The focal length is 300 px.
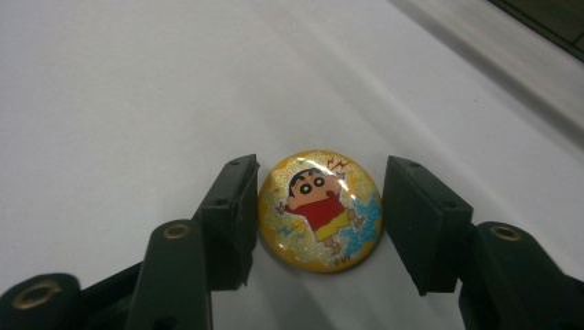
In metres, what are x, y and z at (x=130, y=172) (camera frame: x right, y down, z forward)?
(-0.062, 0.003, 0.114)

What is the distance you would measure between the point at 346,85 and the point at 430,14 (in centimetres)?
7.4

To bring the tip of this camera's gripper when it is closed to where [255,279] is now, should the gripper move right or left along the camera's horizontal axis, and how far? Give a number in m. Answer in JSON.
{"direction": "left", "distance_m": 0.021}

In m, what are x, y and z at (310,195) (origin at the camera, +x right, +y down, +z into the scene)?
(0.006, 0.009, 0.089)

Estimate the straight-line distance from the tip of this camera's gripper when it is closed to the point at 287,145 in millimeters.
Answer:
20

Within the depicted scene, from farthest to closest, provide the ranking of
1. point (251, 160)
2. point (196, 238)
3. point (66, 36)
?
point (66, 36), point (251, 160), point (196, 238)

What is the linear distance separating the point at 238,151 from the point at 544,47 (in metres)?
0.167

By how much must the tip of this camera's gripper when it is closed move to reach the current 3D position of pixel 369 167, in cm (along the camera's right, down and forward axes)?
(2.2, -0.6, 0.6)

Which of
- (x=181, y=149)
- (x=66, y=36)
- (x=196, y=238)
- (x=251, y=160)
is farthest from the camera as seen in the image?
(x=66, y=36)

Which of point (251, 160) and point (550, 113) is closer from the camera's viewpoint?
point (251, 160)

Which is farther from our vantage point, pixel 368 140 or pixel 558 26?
pixel 558 26

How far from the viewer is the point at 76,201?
0.108 metres

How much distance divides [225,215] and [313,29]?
0.400ft

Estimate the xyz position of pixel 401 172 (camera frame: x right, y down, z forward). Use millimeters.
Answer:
(31, 2, 85)

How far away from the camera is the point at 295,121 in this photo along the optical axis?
12.8 centimetres

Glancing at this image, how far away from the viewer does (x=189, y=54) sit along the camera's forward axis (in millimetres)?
144

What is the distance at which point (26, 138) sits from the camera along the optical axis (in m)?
0.119

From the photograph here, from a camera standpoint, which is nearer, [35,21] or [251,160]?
[251,160]

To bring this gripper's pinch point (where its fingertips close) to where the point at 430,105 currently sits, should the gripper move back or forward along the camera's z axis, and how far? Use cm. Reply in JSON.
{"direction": "forward", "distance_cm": 2.2}

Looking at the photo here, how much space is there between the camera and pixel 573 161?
0.123 m

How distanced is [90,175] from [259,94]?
0.245ft

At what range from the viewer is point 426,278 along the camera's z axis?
0.071m

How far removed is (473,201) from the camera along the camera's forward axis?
113 mm

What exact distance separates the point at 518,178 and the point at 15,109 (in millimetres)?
210

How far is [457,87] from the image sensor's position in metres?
0.140

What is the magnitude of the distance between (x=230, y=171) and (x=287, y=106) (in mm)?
54

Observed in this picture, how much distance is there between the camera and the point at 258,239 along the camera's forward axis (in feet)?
0.291
